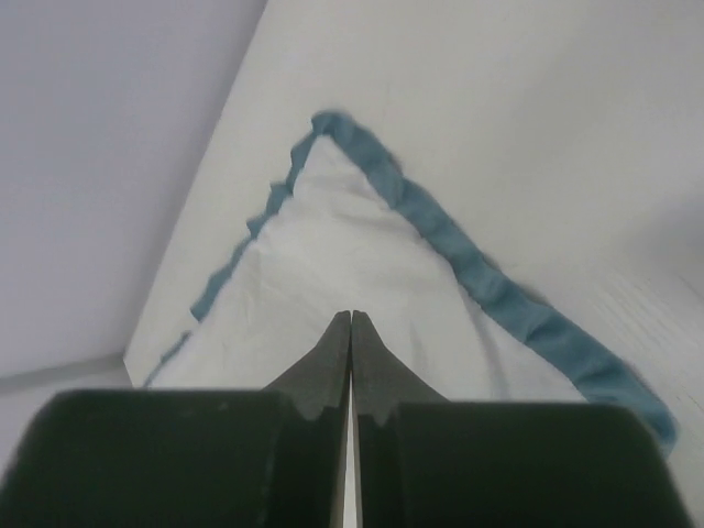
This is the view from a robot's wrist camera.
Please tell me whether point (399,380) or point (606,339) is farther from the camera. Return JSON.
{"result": "point (606,339)"}

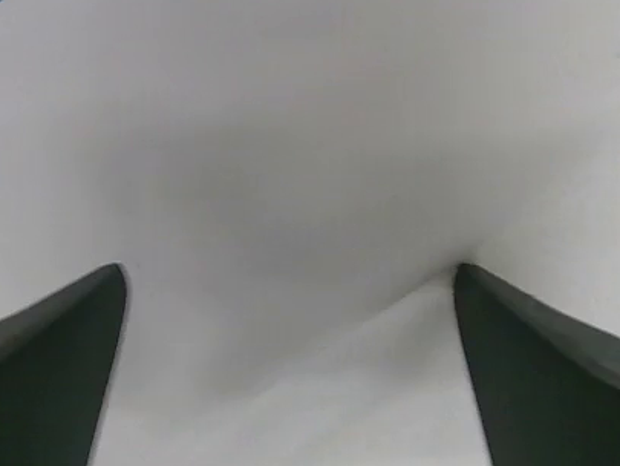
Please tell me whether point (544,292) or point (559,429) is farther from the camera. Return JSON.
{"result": "point (544,292)"}

